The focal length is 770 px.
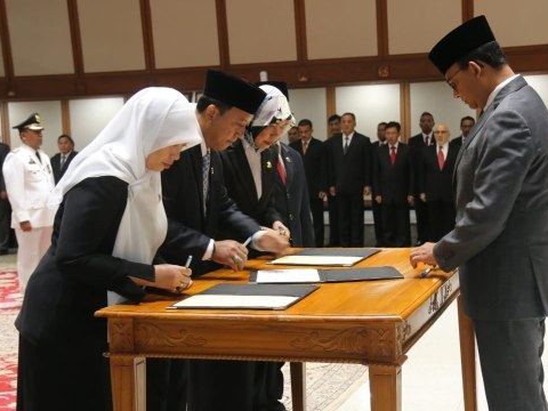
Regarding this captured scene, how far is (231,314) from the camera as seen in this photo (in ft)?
6.56

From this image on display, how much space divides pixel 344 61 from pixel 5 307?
6.87m

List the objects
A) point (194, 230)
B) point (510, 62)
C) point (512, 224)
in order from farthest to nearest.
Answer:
point (510, 62), point (194, 230), point (512, 224)

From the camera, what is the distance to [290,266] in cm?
288

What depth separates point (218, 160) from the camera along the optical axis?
311 cm

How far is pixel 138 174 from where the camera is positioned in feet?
7.37

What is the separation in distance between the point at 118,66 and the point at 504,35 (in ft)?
20.2

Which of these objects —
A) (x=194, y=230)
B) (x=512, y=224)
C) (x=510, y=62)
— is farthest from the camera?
(x=510, y=62)

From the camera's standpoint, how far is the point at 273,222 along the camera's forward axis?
3.53 m

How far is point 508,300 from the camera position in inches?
89.7

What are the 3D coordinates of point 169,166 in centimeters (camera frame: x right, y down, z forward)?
(-32, -12, 237)

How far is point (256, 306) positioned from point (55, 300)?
0.63 meters

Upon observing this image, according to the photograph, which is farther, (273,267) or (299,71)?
(299,71)

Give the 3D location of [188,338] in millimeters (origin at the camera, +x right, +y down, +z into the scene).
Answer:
(-225, 352, 2055)

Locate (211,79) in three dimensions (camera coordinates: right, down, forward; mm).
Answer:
(-218, -443, 2719)

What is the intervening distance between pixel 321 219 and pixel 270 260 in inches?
286

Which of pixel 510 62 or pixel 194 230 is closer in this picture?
pixel 194 230

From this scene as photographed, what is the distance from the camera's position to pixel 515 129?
7.17 ft

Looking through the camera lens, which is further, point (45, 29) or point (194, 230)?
point (45, 29)

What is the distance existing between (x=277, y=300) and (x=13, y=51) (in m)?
12.3

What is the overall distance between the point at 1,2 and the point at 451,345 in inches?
424

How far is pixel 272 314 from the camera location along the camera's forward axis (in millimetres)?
1976

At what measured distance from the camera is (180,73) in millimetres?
12620
